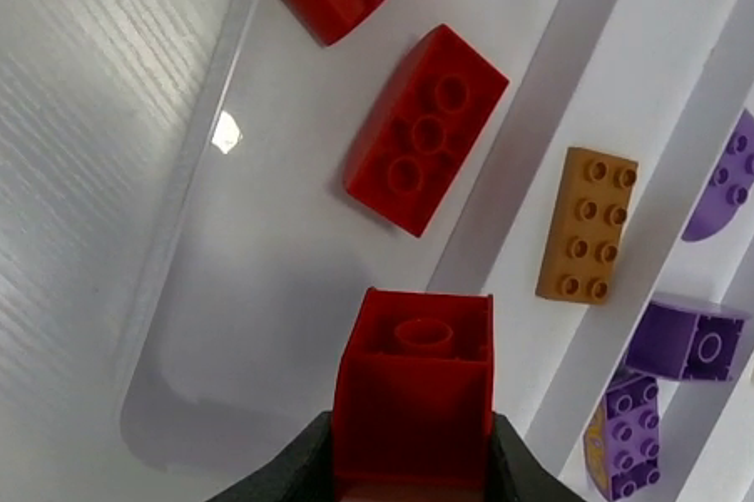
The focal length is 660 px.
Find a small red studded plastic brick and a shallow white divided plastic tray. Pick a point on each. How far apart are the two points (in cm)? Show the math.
Small red studded plastic brick: at (413, 379), depth: about 13.2 cm
Shallow white divided plastic tray: at (275, 308), depth: about 23.5 cm
Gap in the image plane: about 5.7 cm
Depth gap = 23.5 - 13.2 = 10.3 cm
Distance = sqrt(gap in the image plane^2 + depth gap^2) = sqrt(5.7^2 + 10.3^2) = 11.8 cm
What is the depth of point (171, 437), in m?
0.235
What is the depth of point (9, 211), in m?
0.192
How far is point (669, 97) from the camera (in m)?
0.278
